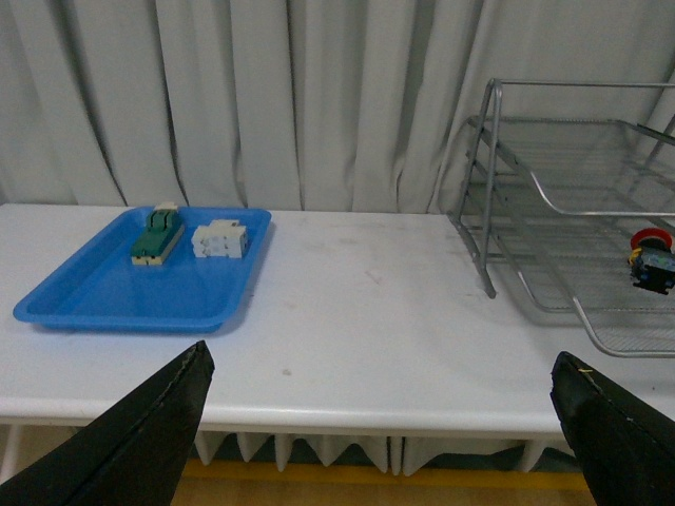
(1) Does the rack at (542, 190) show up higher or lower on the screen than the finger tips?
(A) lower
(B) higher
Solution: (B)
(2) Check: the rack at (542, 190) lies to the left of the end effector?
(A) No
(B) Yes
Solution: (A)
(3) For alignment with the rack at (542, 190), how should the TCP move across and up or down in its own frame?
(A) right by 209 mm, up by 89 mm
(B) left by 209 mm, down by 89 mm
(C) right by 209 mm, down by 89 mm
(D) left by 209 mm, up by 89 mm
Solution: (C)
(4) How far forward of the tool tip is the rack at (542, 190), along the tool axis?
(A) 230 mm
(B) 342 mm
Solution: (B)
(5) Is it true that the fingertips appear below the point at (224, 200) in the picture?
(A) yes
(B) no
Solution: (A)
